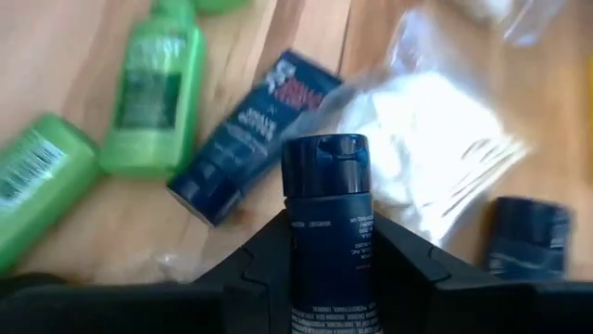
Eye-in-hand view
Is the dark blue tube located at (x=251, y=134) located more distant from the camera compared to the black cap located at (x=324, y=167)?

yep

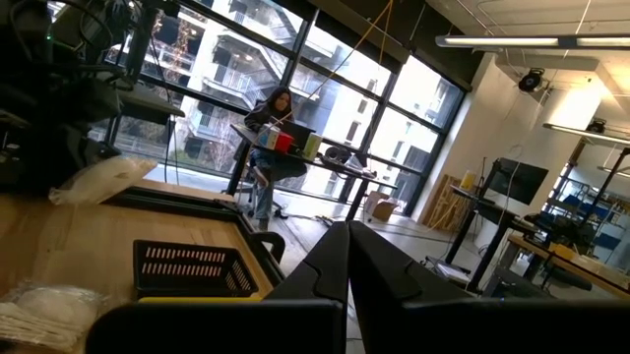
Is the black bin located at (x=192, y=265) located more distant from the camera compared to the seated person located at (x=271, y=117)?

nope

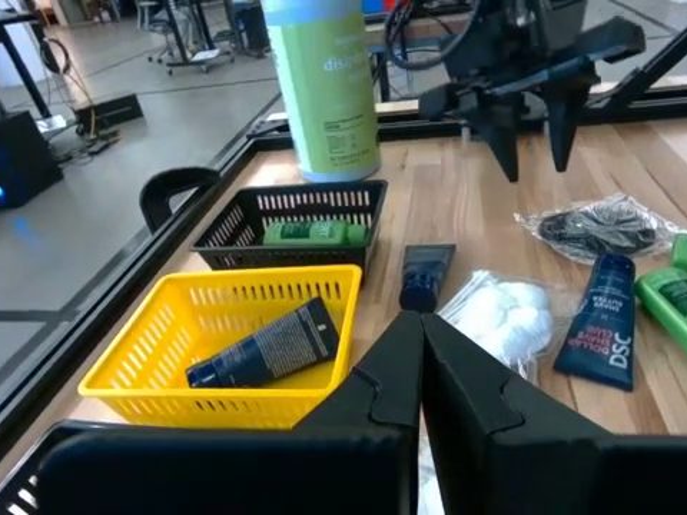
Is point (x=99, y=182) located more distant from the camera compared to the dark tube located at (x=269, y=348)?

yep

